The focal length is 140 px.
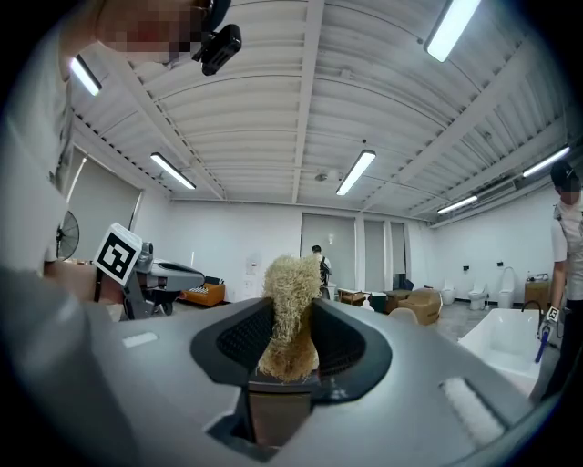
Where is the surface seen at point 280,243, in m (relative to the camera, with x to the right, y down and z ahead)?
(-0.331, 0.286, 3.286)

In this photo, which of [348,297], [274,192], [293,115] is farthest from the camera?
[274,192]

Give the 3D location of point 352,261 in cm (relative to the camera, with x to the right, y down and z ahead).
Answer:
(155.0, 78.9, 339.5)

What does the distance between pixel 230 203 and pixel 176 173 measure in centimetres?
166.3

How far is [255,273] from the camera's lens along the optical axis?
2.965m

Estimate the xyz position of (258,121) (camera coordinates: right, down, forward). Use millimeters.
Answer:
(-436, -1341, 1394)

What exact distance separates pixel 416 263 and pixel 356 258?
203.4cm

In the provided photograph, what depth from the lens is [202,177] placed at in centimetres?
235.8

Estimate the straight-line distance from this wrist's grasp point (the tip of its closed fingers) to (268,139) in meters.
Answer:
2.086

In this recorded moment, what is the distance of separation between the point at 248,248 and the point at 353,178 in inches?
105.99

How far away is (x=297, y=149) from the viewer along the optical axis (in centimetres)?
164.1

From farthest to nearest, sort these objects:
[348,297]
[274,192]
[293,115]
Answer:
[274,192], [348,297], [293,115]

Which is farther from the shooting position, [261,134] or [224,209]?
[224,209]

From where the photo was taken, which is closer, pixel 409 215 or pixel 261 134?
pixel 261 134

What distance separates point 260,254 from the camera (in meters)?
3.202

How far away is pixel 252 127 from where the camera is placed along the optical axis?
146.9 centimetres

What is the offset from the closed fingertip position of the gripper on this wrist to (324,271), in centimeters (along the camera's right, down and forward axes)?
(53.3, 63.0, 214.9)

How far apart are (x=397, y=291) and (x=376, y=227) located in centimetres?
182.1

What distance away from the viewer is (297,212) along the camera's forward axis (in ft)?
11.390

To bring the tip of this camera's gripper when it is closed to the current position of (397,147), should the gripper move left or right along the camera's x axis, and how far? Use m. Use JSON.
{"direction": "right", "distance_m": 1.479}

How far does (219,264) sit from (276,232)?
162.9 cm

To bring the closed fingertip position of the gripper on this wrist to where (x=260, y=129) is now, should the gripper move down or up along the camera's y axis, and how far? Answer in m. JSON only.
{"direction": "up", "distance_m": 1.368}

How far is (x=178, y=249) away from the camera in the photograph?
309.5 cm

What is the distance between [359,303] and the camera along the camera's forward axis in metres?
2.132

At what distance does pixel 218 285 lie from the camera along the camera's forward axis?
277.7 cm

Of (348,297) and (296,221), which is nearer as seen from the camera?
(348,297)

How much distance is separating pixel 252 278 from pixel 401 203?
4211 mm
